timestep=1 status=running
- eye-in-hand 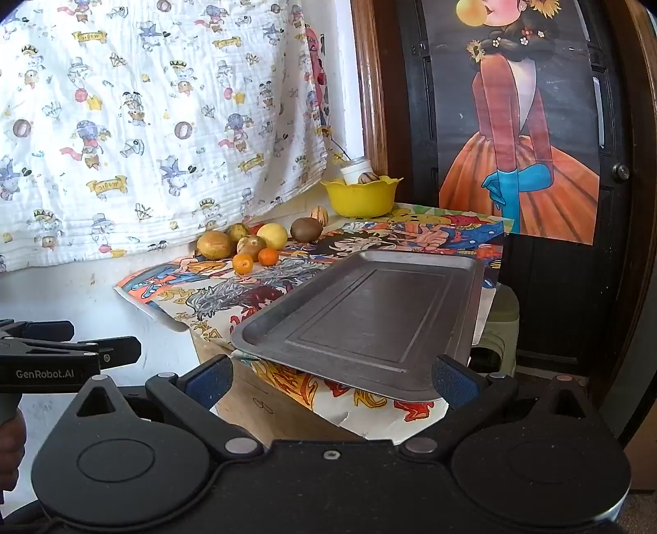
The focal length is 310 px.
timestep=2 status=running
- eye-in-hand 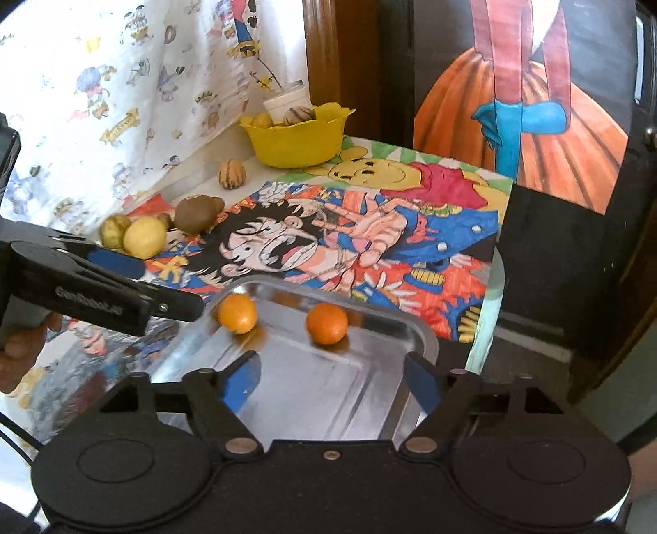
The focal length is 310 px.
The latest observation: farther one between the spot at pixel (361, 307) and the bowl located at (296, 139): the bowl located at (296, 139)
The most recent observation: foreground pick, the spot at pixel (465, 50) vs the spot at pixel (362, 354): the spot at pixel (362, 354)
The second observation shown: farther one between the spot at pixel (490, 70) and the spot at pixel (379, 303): the spot at pixel (490, 70)
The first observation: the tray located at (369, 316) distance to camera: 31 cm
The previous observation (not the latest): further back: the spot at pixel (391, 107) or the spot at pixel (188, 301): the spot at pixel (391, 107)
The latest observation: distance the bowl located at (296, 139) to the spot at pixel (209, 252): 25 cm
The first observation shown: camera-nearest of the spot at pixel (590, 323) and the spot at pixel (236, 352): the spot at pixel (236, 352)
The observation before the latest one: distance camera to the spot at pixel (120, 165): 38 cm
